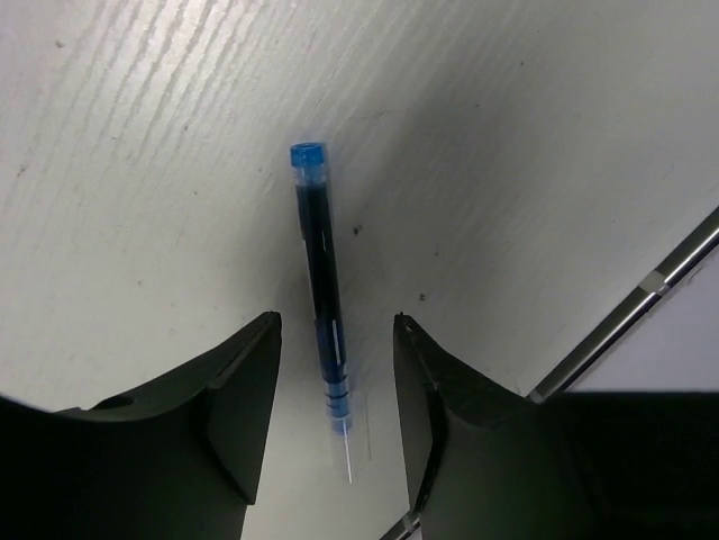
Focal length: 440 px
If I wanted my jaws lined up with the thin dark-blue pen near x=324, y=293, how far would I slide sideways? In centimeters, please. 0.4 to the left
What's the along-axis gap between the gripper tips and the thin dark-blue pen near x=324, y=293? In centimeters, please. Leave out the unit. 0.7
